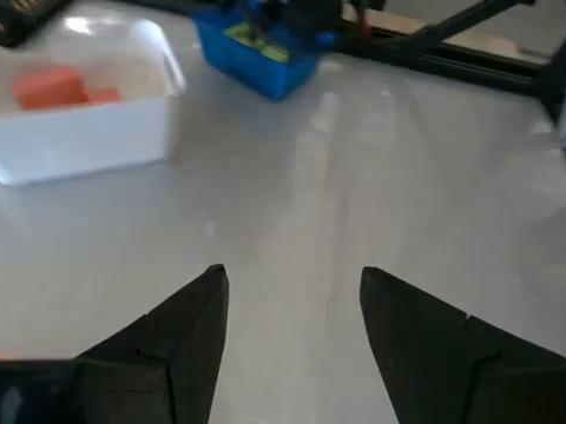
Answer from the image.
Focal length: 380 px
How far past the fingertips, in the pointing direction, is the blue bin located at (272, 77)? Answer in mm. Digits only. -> 391
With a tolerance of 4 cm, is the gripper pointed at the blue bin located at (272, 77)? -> No
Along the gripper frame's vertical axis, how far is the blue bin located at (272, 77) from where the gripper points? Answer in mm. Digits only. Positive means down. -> -56
